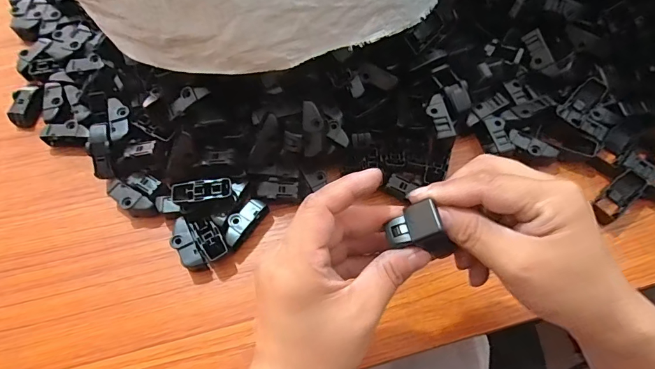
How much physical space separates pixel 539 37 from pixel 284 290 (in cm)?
33.1

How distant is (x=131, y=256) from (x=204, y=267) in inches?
2.56

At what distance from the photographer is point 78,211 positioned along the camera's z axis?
0.36 m

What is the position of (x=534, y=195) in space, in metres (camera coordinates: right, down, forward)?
(0.101, 0.006, 0.195)

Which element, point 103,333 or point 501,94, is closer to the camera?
point 103,333

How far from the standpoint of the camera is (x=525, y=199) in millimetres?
197

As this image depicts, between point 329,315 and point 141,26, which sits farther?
point 141,26

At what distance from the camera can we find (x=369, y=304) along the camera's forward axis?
20.2 cm

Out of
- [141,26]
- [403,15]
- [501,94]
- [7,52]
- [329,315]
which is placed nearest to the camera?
[329,315]

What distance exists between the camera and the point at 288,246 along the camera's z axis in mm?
194

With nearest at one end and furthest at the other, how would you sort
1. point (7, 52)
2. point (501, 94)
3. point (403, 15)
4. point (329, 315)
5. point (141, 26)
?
point (329, 315) < point (141, 26) < point (403, 15) < point (501, 94) < point (7, 52)

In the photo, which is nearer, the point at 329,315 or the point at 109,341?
the point at 329,315

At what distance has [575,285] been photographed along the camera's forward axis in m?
0.19

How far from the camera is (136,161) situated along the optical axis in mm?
340

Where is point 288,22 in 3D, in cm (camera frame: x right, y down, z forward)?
(-2.8, -11.4, 28.8)

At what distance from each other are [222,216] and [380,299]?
0.559ft

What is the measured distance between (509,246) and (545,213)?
0.02m

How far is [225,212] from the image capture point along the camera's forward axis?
331mm

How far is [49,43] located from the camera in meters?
0.42

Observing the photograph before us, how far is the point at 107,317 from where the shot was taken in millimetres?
313

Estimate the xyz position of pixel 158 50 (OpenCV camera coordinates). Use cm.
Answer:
(-12.9, -10.2, 31.1)

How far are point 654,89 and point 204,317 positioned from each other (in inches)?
17.25

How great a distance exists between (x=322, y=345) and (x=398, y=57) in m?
0.28
